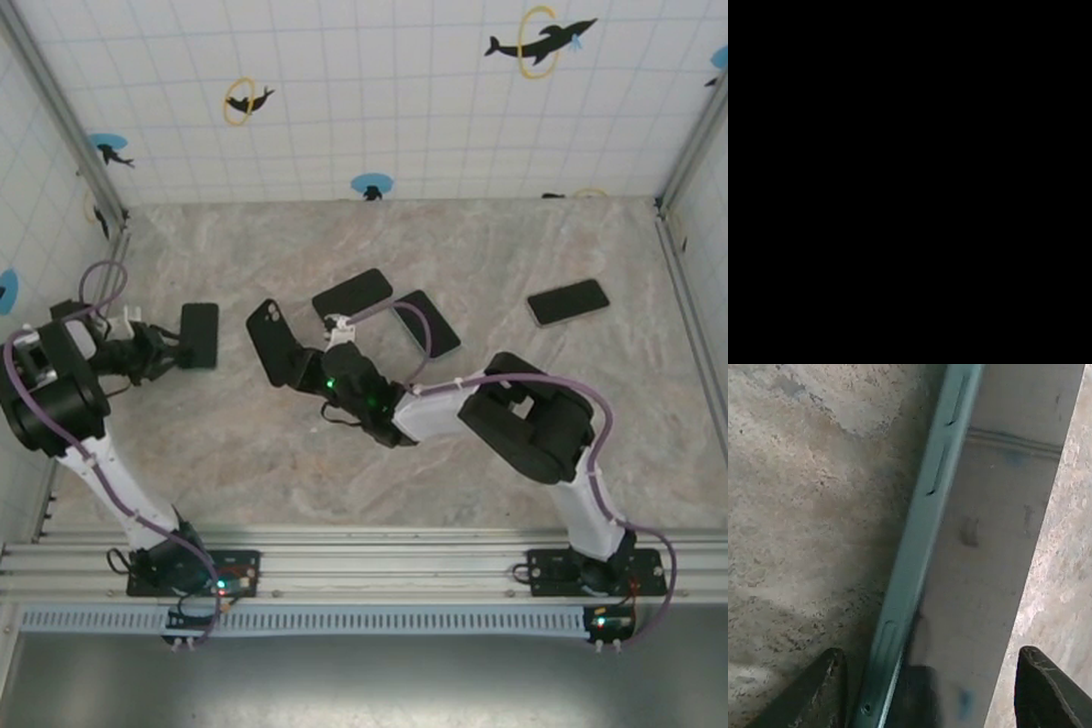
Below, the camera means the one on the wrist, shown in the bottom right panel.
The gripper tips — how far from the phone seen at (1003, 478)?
2.0 inches
